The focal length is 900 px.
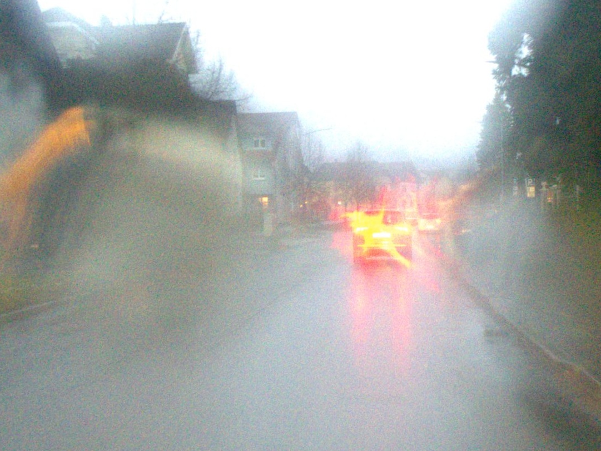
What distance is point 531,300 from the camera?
47.4 feet

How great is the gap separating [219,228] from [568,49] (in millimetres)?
46296

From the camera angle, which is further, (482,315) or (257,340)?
(482,315)

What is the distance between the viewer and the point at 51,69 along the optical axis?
3190 cm

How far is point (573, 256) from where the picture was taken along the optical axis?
19522 mm

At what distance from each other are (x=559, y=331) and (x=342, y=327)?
2802 mm

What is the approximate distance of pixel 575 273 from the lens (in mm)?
19379

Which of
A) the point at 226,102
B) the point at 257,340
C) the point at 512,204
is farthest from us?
the point at 512,204

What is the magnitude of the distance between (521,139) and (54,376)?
1296 centimetres

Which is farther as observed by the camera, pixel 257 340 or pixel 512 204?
pixel 512 204

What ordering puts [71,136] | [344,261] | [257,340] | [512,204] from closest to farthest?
[257,340]
[344,261]
[71,136]
[512,204]

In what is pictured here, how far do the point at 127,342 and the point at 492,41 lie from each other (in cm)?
1142

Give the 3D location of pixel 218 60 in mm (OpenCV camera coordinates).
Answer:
(-2854, -5478, 31501)

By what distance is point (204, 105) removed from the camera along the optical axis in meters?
31.9

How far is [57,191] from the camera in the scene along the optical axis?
4803 cm

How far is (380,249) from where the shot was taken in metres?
26.4

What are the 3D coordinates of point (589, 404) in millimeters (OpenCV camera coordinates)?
(2342, 1385, 7159)

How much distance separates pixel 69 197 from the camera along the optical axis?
158ft

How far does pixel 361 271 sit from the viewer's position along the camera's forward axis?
2644cm

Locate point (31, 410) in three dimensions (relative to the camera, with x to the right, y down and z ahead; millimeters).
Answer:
(-2026, 1336, 6973)

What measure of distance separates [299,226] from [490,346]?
1934 inches

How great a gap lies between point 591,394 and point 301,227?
51.9m
